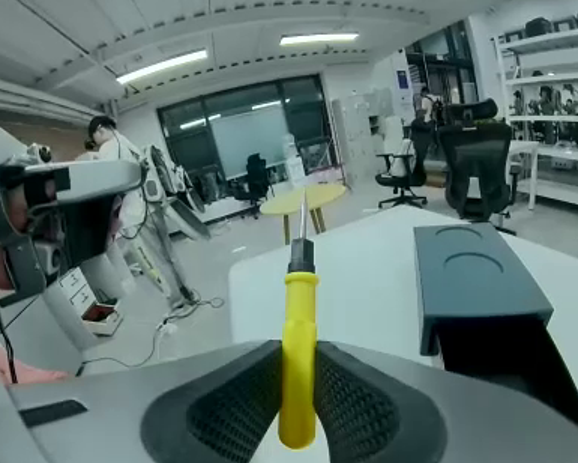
- As seen in the photo, which lies farther from the camera: the spot at pixel column 358, row 328 or the spot at pixel column 255, row 157?
- the spot at pixel column 255, row 157
- Depth check: is the spot at pixel column 313, row 108 in front of the spot at pixel column 481, row 283 from the camera's point of view? Yes or no?
- no
- What's the 3D distance the spot at pixel column 313, row 108 to the spot at pixel column 176, row 38? Round it. Write numbers in words.
- three hundred nineteen centimetres
- I want the one farther from the camera, the spot at pixel column 176, row 38 or the spot at pixel column 385, row 32.
- the spot at pixel column 385, row 32
- depth of the spot at pixel column 189, row 259
Round it. Write numbers in words.
- three hundred nine centimetres
- How far apart, point to point, are the spot at pixel column 481, row 283 and the spot at pixel column 385, row 32? Round it. Write numbers in words.
- four hundred ninety-five centimetres
- Estimate the distance that separates the spot at pixel column 358, row 328 and the spot at pixel column 189, row 259. Round it. Write numbers in words.
- three hundred sixteen centimetres
